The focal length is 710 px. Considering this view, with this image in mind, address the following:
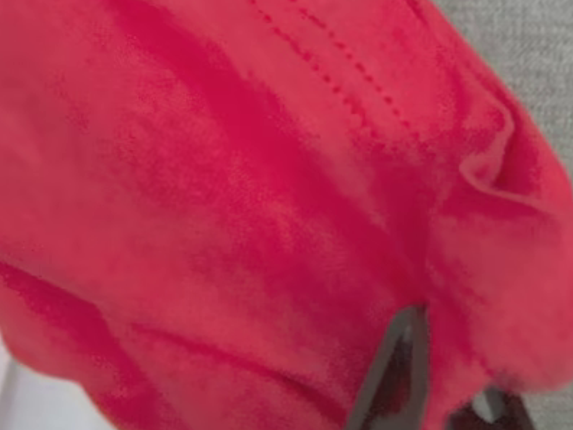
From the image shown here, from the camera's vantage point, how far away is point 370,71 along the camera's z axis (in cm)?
12.3

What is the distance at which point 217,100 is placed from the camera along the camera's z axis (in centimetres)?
12.3

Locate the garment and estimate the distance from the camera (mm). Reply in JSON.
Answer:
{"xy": [137, 32], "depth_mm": 130}

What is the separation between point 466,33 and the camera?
0.417ft

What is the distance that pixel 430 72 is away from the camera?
12.0 cm

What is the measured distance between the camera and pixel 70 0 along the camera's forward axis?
13.2cm
